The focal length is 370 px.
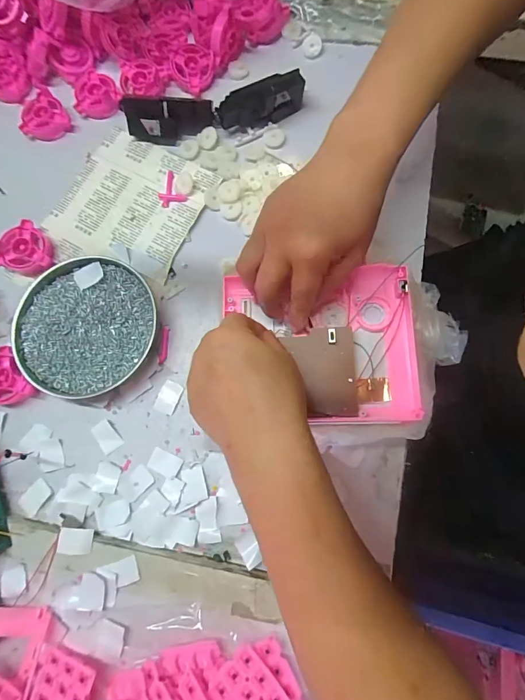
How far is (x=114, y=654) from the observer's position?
300 mm

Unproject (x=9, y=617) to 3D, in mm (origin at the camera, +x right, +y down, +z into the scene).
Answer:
(-200, 212, 295)

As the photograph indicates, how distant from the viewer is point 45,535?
0.322 m

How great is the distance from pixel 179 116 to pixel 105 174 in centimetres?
10.3

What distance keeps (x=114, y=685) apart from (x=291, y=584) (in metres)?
0.211

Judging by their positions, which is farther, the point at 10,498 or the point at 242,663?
the point at 10,498

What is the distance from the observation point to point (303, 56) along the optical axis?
41.8 cm

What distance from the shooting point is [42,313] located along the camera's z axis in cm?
35.0

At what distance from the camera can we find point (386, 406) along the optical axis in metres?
0.299

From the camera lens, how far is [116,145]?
411 mm

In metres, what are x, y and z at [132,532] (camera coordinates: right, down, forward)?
(-0.114, 0.159, 0.324)

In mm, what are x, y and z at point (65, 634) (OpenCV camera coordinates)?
(-160, 231, 303)

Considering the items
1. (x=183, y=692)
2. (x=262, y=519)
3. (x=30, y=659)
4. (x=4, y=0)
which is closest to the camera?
(x=262, y=519)

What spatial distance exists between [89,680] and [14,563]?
11.3cm

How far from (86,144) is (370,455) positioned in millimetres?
471

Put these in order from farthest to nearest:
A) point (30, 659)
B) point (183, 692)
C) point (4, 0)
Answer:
1. point (4, 0)
2. point (30, 659)
3. point (183, 692)

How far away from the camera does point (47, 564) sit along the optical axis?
1.039ft

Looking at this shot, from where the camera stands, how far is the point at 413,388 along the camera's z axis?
30.0cm

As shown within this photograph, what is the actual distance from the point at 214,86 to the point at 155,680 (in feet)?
1.871

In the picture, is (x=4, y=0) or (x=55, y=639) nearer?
(x=55, y=639)

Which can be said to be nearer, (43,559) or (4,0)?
(43,559)

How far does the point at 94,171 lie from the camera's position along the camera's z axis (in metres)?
0.402

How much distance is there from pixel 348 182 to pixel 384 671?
26.9 centimetres
